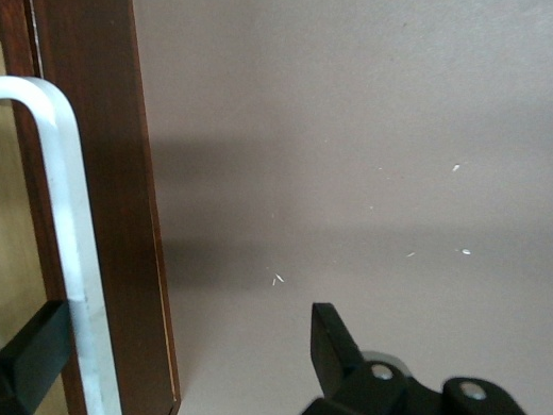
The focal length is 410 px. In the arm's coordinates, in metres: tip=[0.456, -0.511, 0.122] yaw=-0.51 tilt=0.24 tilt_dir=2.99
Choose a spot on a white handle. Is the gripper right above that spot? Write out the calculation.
White handle: at (50, 109)
Spot straight below the gripper: (243, 225)
Offset right in the image ≈ -0.034 m
Offset up in the image ≈ 0.087 m
Image right, in the arm's axes = (cos(yaw), sin(yaw)) = (cos(-0.51), sin(-0.51)) = (0.873, -0.488)
Image up, in the arm's axes = (-sin(yaw), cos(yaw)) = (0.488, 0.873)
Move = offset right × image right + offset up × image up = -0.034 × (0.873, -0.488) + 0.087 × (0.488, 0.873) = (0.013, 0.093) m
Target = tip + move = (0.456, -0.511) + (0.013, 0.093) = (0.469, -0.418) m
Distance to move = √(0.013² + 0.093²) = 0.094 m
Lined up (within 0.02 m)? 0.094 ≥ 0.02, so no
